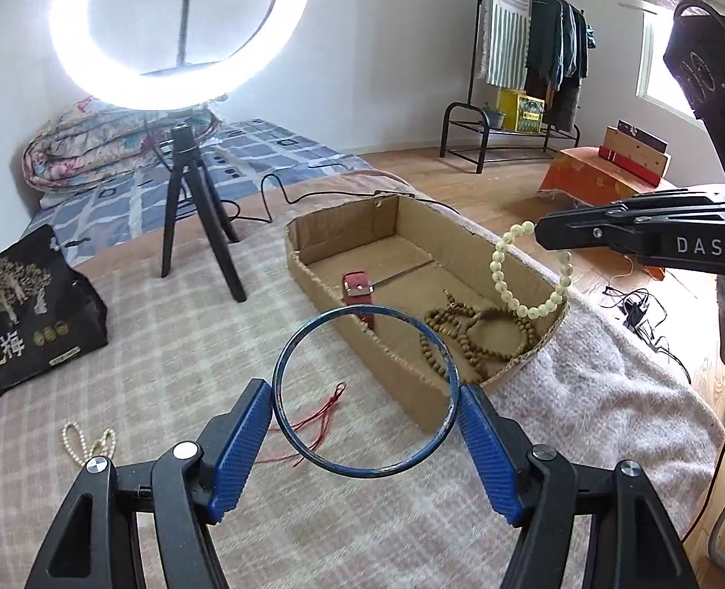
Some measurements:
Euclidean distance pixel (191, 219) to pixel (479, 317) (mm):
464
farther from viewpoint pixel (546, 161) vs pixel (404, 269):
pixel (546, 161)
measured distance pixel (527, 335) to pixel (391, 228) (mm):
227
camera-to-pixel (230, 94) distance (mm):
1262
